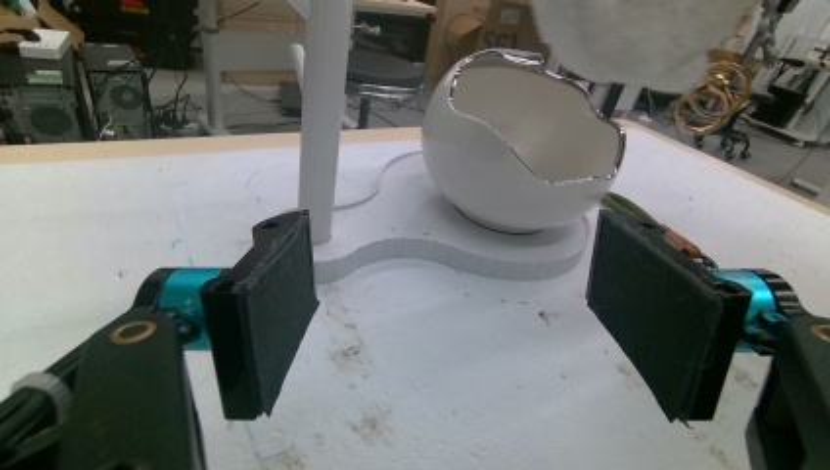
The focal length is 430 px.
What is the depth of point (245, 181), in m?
0.319
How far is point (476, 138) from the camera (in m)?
0.249
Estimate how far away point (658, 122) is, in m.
3.425
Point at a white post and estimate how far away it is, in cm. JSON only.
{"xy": [327, 26], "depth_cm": 19.0}
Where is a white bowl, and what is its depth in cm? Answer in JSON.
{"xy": [506, 181], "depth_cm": 25.3}
